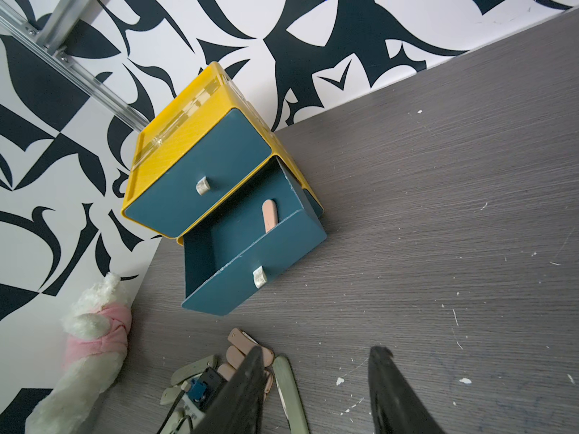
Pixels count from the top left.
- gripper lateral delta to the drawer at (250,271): 9.0 cm to the left
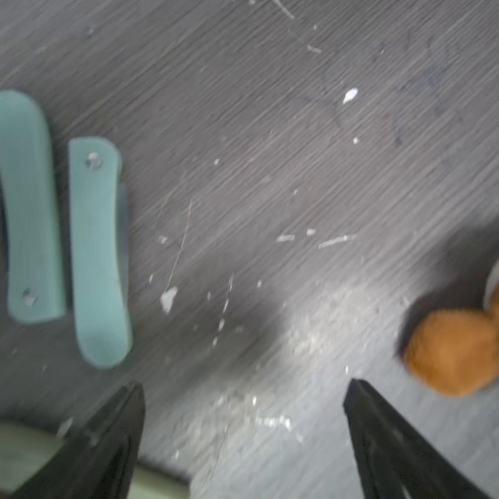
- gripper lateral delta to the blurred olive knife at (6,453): 9.8 cm to the left
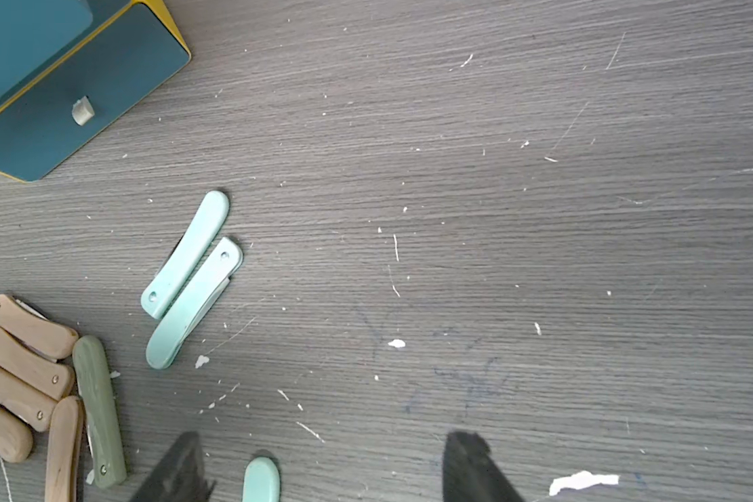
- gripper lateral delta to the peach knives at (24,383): 24.2 cm to the left
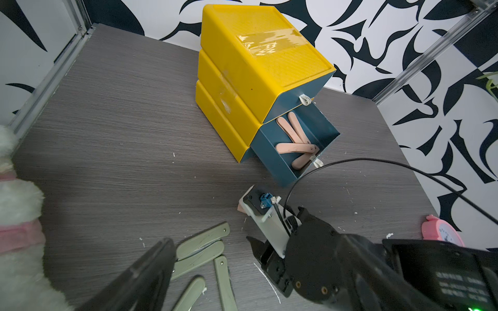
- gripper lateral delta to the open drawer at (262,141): 1.8 cm to the right
